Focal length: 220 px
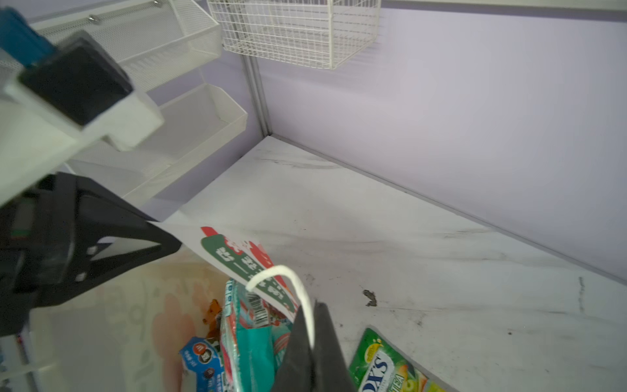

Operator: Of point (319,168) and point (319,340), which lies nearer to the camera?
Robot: Point (319,340).
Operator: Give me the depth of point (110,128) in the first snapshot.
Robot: Approximately 11.2 centimeters.
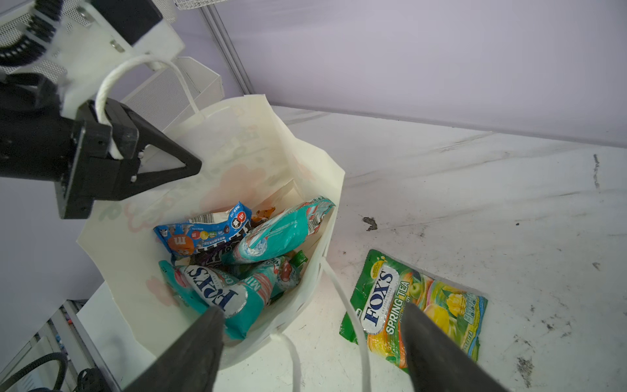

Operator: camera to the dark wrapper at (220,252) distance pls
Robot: Approximately 26.1 centimeters.
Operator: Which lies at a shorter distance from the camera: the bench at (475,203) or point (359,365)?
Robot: Point (359,365).
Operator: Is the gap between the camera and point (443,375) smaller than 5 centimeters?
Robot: No.
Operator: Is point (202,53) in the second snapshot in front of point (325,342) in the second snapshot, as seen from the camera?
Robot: No.
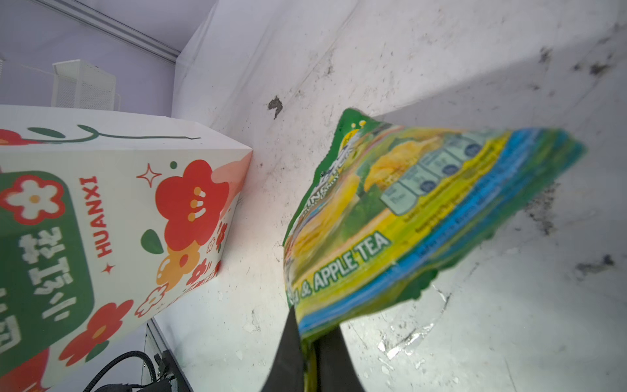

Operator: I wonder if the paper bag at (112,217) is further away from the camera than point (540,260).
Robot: Yes.
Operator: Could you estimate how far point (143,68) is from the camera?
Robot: Approximately 64.2 centimeters.
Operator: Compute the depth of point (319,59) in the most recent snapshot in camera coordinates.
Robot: Approximately 23.2 centimeters.
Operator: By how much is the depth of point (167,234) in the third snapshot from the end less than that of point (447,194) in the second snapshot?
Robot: 23.3 centimeters.
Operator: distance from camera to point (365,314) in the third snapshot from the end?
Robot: Approximately 40.4 centimeters.
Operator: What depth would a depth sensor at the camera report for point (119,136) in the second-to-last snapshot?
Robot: Approximately 14.5 centimeters.
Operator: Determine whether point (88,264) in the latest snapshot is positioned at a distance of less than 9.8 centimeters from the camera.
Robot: No.
